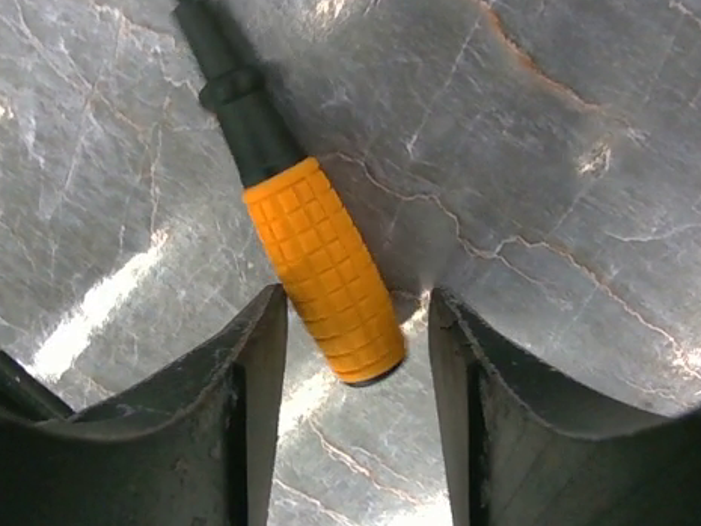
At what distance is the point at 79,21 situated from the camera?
14.3 cm

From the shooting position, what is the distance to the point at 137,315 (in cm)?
18.0

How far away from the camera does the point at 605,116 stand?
0.408 ft

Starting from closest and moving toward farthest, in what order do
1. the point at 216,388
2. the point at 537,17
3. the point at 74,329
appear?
the point at 216,388
the point at 537,17
the point at 74,329

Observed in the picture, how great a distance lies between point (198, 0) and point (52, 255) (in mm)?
91

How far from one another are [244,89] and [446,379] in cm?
8.3

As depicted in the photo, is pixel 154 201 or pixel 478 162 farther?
pixel 154 201

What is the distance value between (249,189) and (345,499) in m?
0.11

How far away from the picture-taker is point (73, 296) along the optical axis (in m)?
0.18

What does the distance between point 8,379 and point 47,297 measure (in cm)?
4.1

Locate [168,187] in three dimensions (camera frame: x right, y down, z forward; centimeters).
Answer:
(-4.9, -2.0, 15.8)

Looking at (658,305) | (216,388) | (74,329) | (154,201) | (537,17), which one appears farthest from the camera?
(74,329)

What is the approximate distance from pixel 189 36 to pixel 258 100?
20mm

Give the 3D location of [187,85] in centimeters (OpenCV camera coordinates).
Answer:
(-4.0, -4.4, 14.4)

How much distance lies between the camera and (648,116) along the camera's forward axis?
0.12m

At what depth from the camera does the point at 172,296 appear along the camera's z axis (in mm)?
174

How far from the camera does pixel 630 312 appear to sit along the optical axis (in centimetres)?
14.2

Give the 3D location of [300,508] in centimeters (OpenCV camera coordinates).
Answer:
(-1.6, 8.1, 19.9)

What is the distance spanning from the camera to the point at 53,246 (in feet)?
0.58

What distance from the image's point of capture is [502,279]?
147 millimetres

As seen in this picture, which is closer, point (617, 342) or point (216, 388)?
point (216, 388)

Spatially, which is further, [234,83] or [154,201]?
[154,201]

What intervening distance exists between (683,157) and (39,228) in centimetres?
17.1
